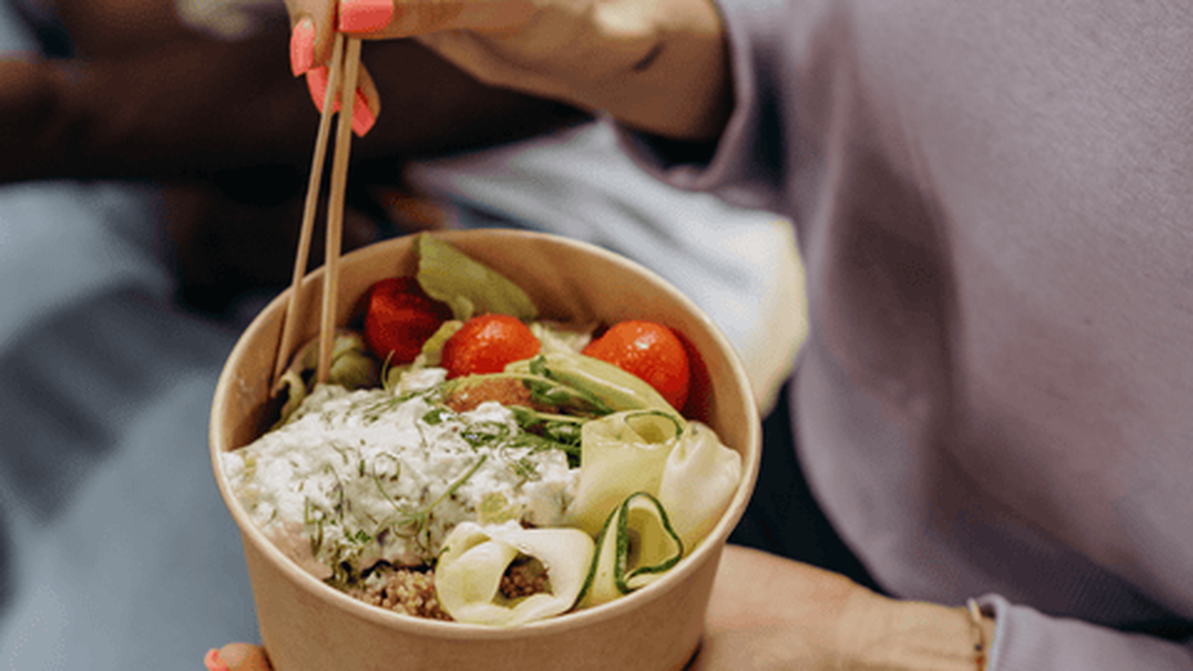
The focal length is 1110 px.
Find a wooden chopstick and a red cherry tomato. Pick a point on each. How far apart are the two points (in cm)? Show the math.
Wooden chopstick: pixel (331, 209), depth ≈ 30.3 cm
Red cherry tomato: pixel (647, 356), depth ≈ 32.7 cm
Difference in the image plane ≈ 9.6 cm
Depth difference = 32.7 − 30.3 = 2.4 cm
Straight-line distance = √(difference in the image plane² + depth difference²) = √(9.6² + 2.4²) = 9.9 cm
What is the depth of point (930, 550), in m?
0.44
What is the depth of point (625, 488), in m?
0.30
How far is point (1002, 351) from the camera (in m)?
0.40
